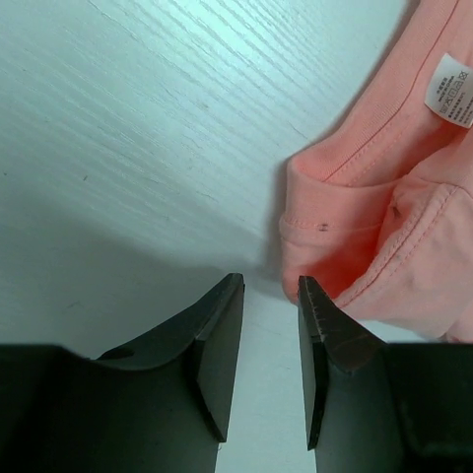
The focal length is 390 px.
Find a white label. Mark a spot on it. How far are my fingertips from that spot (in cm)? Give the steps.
Where the fingertips would meet: at (269, 283), depth ≈ 14.9 cm
White label: at (459, 89), depth ≈ 17.9 cm
Ahead = object depth − fingertip depth = 17.9 − 14.9 = 3.0 cm
Right of the fingertips ≈ 8.8 cm
Down from the fingertips ≈ -8.7 cm
Distance = √(ahead² + right² + down²) = √(3.0² + 8.8² + (-8.7)²) = 12.7 cm
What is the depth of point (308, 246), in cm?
16.5
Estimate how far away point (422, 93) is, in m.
0.176
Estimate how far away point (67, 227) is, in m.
0.133
